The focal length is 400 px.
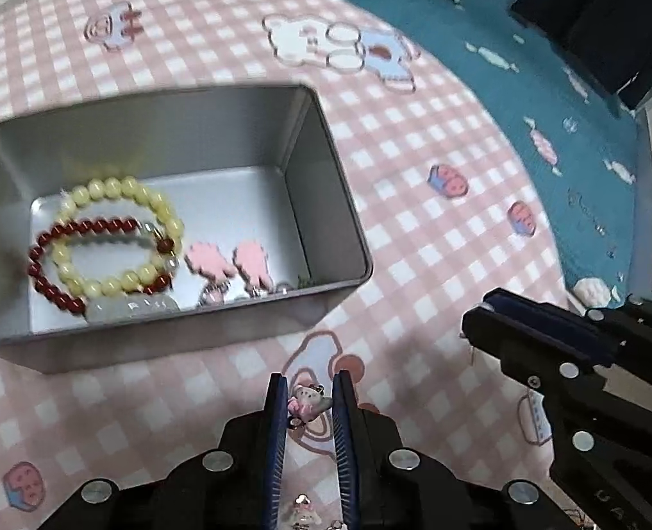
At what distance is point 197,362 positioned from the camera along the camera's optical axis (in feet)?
0.547

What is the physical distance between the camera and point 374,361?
0.630 feet

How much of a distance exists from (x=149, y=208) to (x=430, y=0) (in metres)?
1.140

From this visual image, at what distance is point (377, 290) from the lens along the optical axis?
0.207 metres

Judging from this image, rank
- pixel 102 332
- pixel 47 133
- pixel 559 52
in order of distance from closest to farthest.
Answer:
pixel 102 332
pixel 47 133
pixel 559 52

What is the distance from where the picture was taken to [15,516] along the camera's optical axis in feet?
0.360

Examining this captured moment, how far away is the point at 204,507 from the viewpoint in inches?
2.39

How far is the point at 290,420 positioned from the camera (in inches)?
6.68

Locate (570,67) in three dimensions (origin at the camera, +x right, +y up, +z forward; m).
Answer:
(0.893, 0.728, 1.095)

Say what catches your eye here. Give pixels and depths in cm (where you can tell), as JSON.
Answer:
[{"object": "yellow bead bracelet", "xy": [129, 233]}, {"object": "small white charm", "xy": [302, 512], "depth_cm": 15.3}, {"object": "small pink-and-white charm", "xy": [309, 400], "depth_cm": 17.6}, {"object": "dark red bead bracelet", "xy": [52, 265]}, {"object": "grey metal tin", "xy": [8, 317], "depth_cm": 12.1}]

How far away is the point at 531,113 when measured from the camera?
832mm

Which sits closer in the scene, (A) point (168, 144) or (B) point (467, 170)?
(A) point (168, 144)

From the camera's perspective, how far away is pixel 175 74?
0.736 feet

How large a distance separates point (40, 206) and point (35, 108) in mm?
81

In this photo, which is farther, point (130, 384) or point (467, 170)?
point (467, 170)

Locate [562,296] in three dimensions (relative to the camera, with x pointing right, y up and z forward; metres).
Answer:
(0.174, -0.020, 0.251)

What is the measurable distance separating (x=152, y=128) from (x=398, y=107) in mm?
180

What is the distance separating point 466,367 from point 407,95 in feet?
0.657
